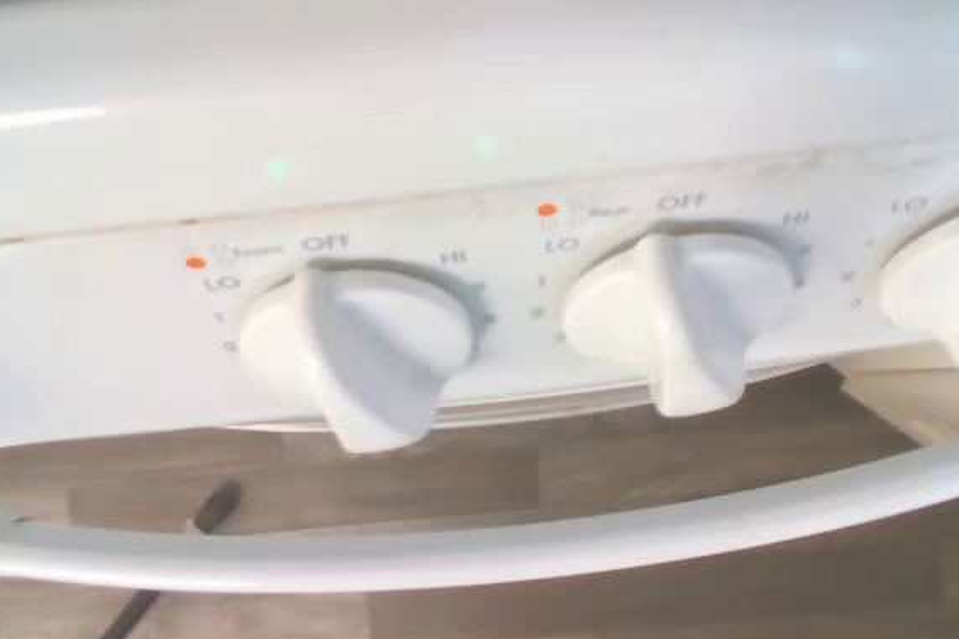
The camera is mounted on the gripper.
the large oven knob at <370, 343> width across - 3 cm
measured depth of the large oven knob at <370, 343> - 21 cm
